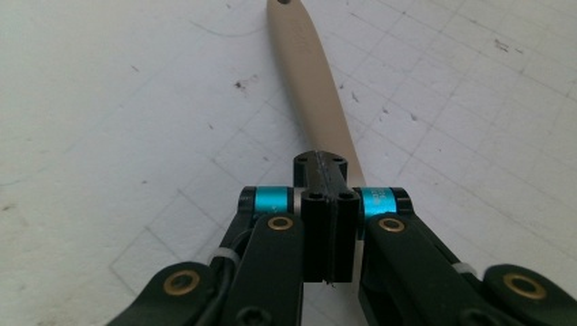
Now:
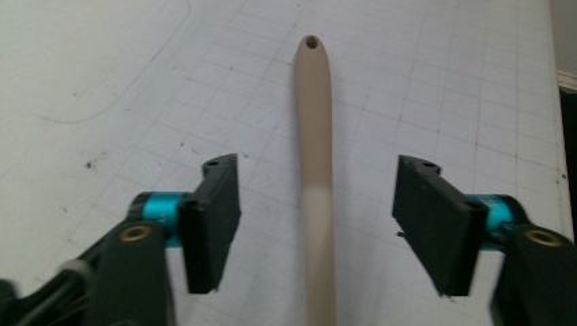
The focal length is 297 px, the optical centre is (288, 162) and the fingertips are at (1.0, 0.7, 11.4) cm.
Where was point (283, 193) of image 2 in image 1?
[457, 172]
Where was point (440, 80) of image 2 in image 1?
out of view
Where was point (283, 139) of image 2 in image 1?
[461, 109]
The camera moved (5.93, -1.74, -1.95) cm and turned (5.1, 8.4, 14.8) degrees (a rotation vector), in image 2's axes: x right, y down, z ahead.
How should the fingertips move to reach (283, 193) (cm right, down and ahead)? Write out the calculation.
Same point in image 1: (457, 172)
Lens distortion: small
Corrected for the turn = (457, 172) rotated by (-5.1, -8.4, -14.8) degrees = (404, 161)
Parallax in x = 404 − 283 = 121 px
Pixels from centre = 404 − 288 = 116 px
Depth = (focal length × move right − pixels from centre × move ahead) ÷ parallax = (297 × 5.93 − 116 × (-1.95)) ÷ 121 = (1761.21 − (-226.2)) ÷ 121 = 1987.41 ÷ 121 = 16.4 cm
Right of the camera = (x − centre x) × depth ÷ focal length = (283 − 288) × 16.4 ÷ 297 = -0.3 cm
Down from the camera = (y − centre y) × depth ÷ focal length = (193 − 162) × 16.4 ÷ 297 = 1.7 cm
Offset = (right, down, depth) − fingertips = (-0.3, 1.7, 16.4) − (1.0, 0.7, 11.4) = (-1.3, 1.0, 5.0) cm
Would closing now pinch that exact spot? no
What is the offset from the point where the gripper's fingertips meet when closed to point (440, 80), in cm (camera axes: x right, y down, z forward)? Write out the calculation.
Same point in image 1: out of view, so can't triangulate
Depth ≈ 20.6 cm
Right of the camera = (x − centre x) × depth ÷ focal length = (440 − 288) × 20.6 ÷ 297 = 10.5 cm
Down from the camera = (y − centre y) × depth ÷ focal length = (80 − 162) × 20.6 ÷ 297 = -5.7 cm
Offset = (right, down, depth) − fingertips = (10.5, -5.7, 20.6) − (1.0, 0.7, 11.4) = (9.5, -6.4, 9.2) cm
Would closing now pinch that exact spot? no
